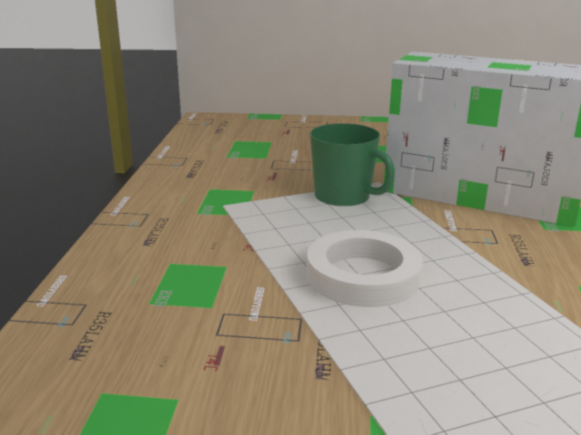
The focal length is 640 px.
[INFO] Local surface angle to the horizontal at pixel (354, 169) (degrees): 84
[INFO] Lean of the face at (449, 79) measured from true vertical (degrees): 0
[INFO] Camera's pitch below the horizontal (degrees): 25
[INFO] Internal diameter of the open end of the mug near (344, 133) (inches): 3.3
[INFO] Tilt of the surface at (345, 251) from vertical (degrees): 0
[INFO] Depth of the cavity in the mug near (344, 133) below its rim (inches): 3.0
